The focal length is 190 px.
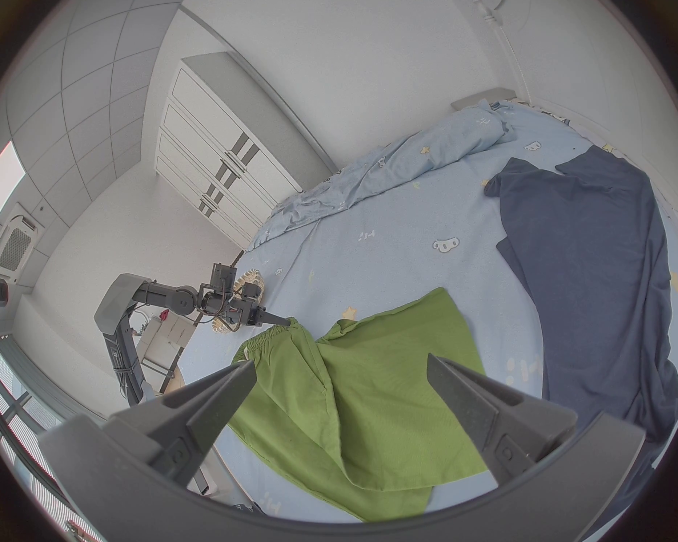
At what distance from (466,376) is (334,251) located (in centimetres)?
51.7

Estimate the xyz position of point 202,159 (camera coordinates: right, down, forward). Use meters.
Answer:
(-1.276, -1.043, 1.358)

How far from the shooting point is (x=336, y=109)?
1.239 meters

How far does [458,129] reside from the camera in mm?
459

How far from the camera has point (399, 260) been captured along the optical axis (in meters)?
0.385

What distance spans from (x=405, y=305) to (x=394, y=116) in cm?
154.5

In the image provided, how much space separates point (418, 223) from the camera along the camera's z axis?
16.45 inches

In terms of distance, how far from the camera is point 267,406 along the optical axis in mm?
303

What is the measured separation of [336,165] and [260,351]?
1770mm

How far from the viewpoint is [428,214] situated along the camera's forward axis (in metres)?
0.417

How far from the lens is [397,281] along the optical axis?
1.166ft

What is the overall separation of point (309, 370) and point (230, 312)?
0.212m

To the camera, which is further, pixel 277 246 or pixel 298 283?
pixel 277 246

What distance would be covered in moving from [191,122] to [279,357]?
1.923 m

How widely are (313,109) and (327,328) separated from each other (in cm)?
174.3

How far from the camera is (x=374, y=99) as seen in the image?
110.2 centimetres

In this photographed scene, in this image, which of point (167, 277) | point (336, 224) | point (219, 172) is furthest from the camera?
point (167, 277)

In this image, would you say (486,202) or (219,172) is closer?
(486,202)

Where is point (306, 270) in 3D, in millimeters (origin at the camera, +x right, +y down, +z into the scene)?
(-104, -1, 598)

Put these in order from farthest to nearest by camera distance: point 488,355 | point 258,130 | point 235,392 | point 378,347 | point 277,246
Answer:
point 258,130 > point 277,246 > point 378,347 > point 488,355 > point 235,392

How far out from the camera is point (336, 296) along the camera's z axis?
0.435 meters

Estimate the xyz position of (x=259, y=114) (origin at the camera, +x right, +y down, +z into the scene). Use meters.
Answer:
(-0.620, -1.221, 1.139)

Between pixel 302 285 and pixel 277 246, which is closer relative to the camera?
pixel 302 285
